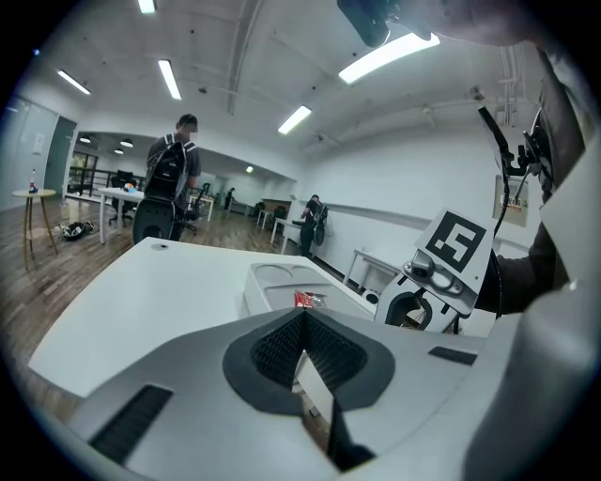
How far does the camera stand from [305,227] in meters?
2.964

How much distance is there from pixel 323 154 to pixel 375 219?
2579mm

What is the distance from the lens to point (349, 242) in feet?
9.227

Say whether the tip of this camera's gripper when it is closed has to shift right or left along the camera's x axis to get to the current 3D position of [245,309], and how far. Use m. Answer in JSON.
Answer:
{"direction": "left", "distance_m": 0.139}

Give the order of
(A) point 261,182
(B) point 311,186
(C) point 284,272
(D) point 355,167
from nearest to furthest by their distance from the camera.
1. (C) point 284,272
2. (D) point 355,167
3. (B) point 311,186
4. (A) point 261,182

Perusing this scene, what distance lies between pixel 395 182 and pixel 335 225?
1.539 meters

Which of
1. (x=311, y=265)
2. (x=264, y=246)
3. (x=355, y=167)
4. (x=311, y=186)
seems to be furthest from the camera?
(x=311, y=186)

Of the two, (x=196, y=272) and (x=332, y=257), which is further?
(x=332, y=257)

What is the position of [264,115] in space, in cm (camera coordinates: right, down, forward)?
(-100.7, -318.6, 293.8)

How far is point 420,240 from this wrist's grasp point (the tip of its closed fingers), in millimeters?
148

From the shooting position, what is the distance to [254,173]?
5084mm

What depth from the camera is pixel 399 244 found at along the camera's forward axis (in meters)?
1.985

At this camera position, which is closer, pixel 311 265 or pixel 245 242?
pixel 311 265

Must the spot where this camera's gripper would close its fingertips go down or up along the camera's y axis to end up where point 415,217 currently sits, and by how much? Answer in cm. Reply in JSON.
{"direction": "up", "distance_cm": 35.6}

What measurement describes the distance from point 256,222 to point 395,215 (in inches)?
198.89

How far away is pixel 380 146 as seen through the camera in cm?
228.5

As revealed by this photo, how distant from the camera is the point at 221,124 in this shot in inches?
117.09

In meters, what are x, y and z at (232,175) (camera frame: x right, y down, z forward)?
(-2.645, -2.351, 4.749)

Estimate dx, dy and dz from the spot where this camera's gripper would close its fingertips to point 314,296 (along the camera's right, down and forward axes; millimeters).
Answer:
(14, 64, 163)

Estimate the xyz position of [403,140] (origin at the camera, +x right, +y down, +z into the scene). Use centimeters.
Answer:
(175.5, -171.7, 190.2)

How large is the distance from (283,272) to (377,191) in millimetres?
2595

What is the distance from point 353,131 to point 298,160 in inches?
86.60

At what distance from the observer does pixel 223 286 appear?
1.129 ft

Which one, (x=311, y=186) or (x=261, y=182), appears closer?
(x=311, y=186)

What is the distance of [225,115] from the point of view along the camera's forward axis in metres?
2.921

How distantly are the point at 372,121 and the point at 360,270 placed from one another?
2.818 m

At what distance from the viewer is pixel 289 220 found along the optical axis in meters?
4.849
